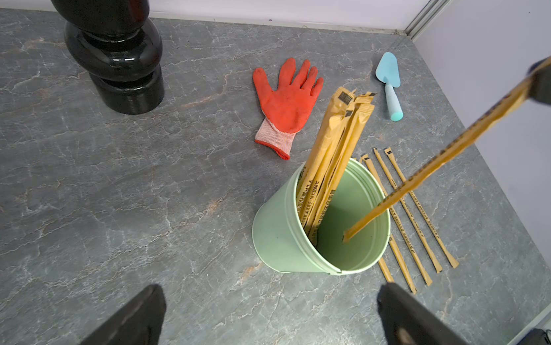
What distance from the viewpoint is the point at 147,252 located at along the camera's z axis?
0.908 ft

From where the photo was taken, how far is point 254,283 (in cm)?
30.6

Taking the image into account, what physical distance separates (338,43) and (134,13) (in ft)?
1.592

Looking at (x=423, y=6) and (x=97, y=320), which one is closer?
(x=97, y=320)

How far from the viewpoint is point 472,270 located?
443mm

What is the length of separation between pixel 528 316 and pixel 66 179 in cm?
80.8

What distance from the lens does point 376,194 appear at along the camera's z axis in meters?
0.215

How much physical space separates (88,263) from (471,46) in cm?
90.9

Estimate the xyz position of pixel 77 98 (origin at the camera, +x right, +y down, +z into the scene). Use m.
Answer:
(-0.291, -0.101, 0.315)

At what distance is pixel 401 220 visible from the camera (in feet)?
1.407

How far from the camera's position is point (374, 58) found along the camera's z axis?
0.596 meters

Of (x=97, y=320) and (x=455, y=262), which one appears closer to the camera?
(x=97, y=320)

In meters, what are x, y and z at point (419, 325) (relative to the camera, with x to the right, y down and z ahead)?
(0.046, 0.045, 0.073)

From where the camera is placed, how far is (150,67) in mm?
278

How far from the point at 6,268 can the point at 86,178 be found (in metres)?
0.112

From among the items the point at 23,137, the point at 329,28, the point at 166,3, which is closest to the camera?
the point at 23,137

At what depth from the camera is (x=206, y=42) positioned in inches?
16.91

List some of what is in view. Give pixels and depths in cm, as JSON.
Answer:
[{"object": "small light-blue plastic trowel", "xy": [390, 84], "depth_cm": 55.8}, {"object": "red rubber-coated work glove", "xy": [287, 101], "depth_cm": 42.9}]
